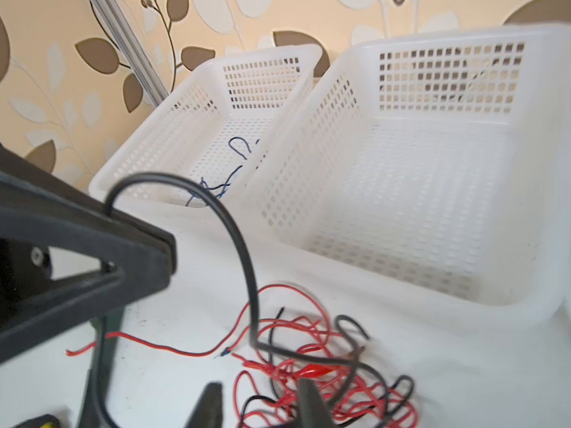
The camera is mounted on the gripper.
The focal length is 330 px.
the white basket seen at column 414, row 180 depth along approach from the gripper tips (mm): 318
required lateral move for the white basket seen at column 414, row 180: right
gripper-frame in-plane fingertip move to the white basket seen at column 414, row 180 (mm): right 198, then down 61
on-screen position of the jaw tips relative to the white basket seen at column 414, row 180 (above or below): below
